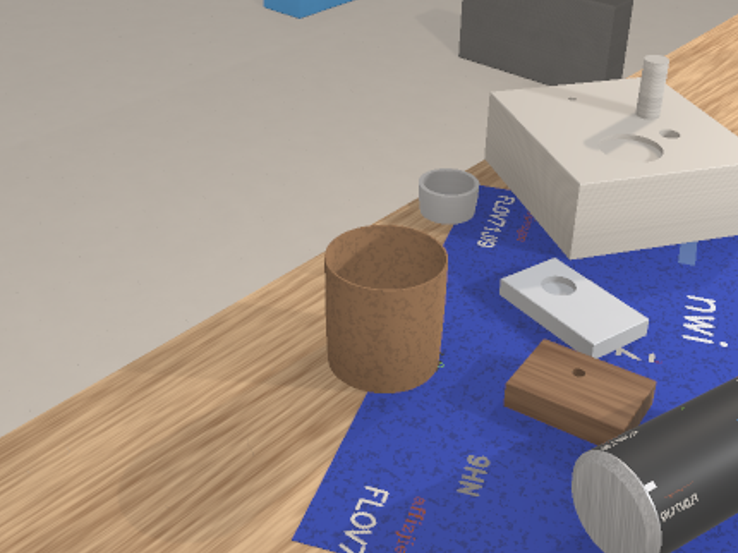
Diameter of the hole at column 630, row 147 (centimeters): 4
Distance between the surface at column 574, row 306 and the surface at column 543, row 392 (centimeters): 9
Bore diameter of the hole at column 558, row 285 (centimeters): 2
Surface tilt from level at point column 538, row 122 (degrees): 0
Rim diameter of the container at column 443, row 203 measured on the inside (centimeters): 4
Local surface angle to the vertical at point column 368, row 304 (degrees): 0
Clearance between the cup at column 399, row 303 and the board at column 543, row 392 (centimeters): 4
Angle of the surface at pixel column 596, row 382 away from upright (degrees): 90
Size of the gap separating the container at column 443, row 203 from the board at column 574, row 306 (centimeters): 8
